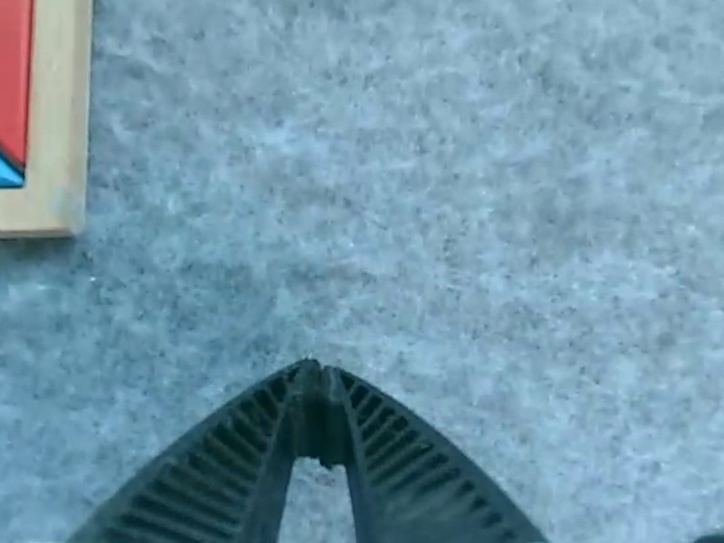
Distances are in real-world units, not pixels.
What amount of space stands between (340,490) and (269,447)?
38 mm

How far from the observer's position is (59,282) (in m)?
0.131

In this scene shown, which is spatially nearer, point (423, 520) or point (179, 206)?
point (423, 520)

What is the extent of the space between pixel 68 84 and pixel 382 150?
0.226ft

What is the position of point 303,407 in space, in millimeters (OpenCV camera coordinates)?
(-11, 25, 109)

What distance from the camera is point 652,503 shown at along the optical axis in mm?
129

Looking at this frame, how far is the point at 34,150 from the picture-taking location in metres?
0.127

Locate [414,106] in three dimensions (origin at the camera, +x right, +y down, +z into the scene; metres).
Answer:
(0.012, -0.038, 0.138)

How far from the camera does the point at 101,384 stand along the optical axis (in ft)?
0.422

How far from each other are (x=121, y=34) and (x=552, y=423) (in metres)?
0.130

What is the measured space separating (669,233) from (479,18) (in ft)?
0.216

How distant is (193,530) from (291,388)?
0.034 meters

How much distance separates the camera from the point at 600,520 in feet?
0.421

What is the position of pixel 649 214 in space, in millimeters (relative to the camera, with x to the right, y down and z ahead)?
(65, -13, 136)

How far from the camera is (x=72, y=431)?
0.127m

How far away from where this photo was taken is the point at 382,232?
0.134m

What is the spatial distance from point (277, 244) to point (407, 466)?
60 millimetres

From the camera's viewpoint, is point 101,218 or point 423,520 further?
point 101,218

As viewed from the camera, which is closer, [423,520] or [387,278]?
[423,520]

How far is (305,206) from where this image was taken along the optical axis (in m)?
0.135

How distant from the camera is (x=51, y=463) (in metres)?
0.126
